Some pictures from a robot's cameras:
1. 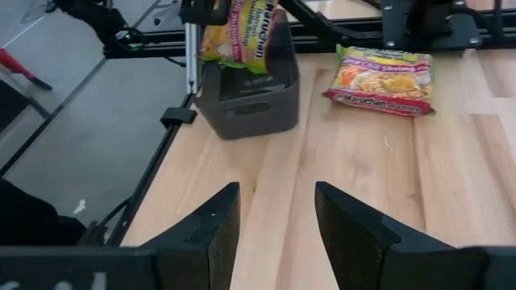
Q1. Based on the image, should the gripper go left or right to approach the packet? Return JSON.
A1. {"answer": "right"}

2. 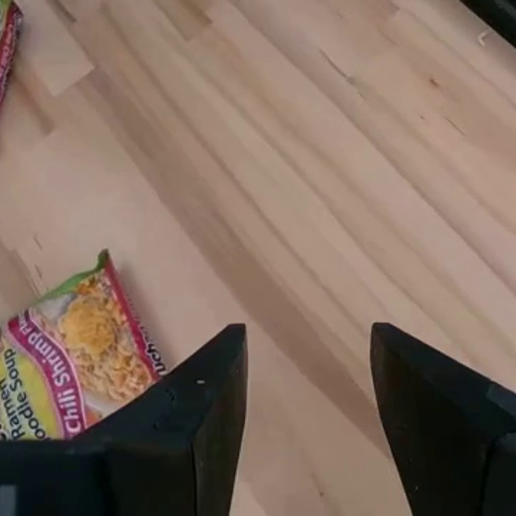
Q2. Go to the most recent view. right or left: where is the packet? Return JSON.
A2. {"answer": "left"}

